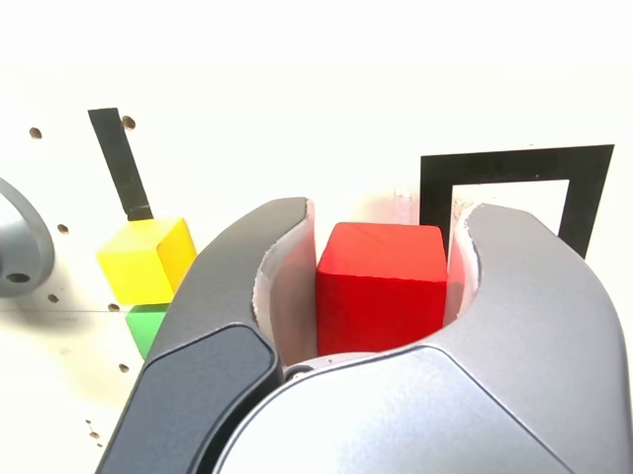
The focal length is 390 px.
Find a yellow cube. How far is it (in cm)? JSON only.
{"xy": [145, 261], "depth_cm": 22.2}
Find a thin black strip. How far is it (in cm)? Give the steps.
Location: (106, 120)
Edges: (102, 108), (139, 220)
Apparent size = sqrt((139 - 102)**2 + (220 - 108)**2) = 118 px
Real size ~ 7.2 cm
Distance = focal length * real size / apparent size = 390 * 7.2 / 118 = 23.8 cm
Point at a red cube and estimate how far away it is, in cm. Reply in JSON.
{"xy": [372, 311], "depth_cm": 11.9}
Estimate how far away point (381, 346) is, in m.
0.124
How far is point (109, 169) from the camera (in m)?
0.242
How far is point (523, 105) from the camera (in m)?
0.195
